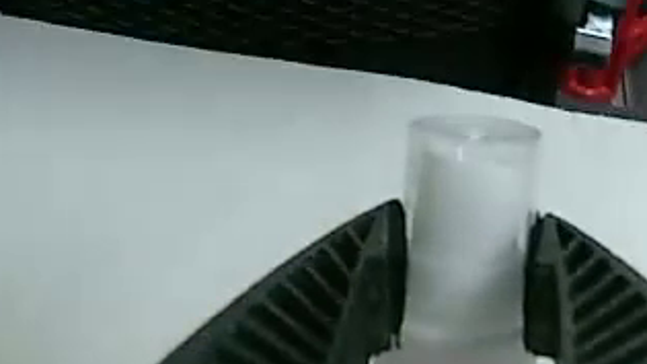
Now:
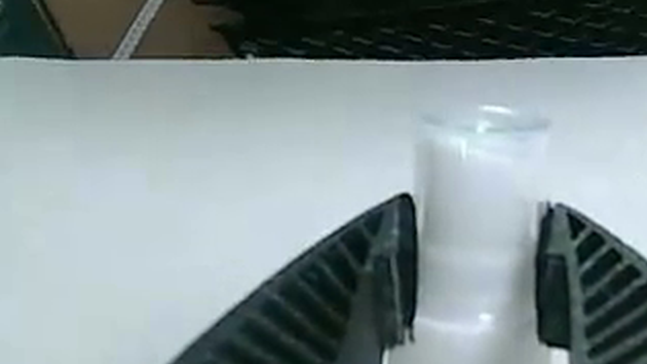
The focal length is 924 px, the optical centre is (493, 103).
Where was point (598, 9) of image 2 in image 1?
out of view
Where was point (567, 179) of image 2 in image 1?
[274, 170]
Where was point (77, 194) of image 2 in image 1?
out of view
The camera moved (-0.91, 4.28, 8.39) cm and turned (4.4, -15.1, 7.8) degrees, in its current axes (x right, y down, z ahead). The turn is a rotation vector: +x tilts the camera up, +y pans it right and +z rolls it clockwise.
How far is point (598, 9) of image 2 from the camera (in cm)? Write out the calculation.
Match in image 1: out of view, so can't triangulate
Depth ~ 63.7 cm
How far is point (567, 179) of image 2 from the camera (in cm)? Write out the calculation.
Match in image 1: (274, 170)
Lens distortion: small
With the camera's turn undone = (274, 170) rotated by (-4.4, 15.1, -7.8) degrees = (536, 252)
Disparity in y = 252 - 179 = 73 px
Pixels from centre = 252 - 103 = 149 px
Depth = (focal length * move down - pixels from centre * move ahead) / disparity = (924 * 4.28 - 149 * 8.39) / 73 = (3954.72 - 1250.11) / 73 = 2704.61 / 73 = 37.0 cm
